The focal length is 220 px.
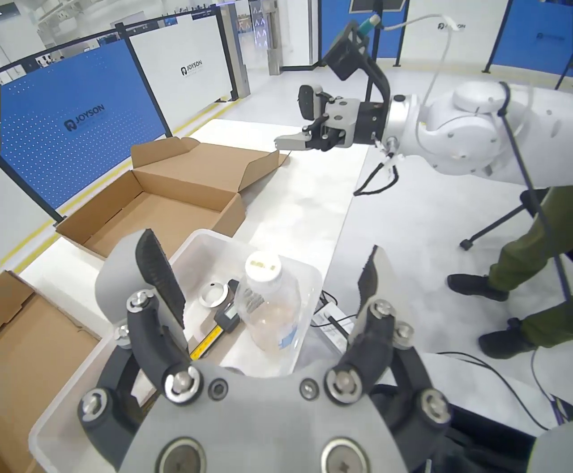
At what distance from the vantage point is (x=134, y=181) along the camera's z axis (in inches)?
21.14

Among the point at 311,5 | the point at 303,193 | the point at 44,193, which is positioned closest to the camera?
the point at 303,193

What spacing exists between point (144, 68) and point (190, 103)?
2.383 feet

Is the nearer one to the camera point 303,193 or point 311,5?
point 303,193

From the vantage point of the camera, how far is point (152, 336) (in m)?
0.07

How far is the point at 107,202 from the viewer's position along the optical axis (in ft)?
1.60

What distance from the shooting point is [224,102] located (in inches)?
135.50

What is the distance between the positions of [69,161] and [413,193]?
284.3 centimetres

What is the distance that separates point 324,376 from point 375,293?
0.05m

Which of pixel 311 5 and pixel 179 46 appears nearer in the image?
pixel 179 46

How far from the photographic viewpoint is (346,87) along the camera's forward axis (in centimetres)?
321.4

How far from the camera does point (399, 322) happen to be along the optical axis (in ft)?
0.28

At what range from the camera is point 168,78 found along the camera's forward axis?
245.4 cm

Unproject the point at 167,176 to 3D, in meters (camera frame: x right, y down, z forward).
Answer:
(-0.234, -0.142, 0.480)

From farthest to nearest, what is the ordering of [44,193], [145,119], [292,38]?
[292,38] > [145,119] > [44,193]

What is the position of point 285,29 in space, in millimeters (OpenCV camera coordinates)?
(247, -3636, 3525)

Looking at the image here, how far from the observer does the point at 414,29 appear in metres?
3.02

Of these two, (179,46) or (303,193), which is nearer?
(303,193)

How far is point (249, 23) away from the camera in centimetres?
349.9

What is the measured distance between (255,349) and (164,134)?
303.2cm

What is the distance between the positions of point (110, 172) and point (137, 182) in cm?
216.3

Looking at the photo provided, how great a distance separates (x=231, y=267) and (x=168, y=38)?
321.4 centimetres

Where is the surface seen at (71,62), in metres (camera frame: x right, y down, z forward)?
(-1.641, -1.453, 1.562)
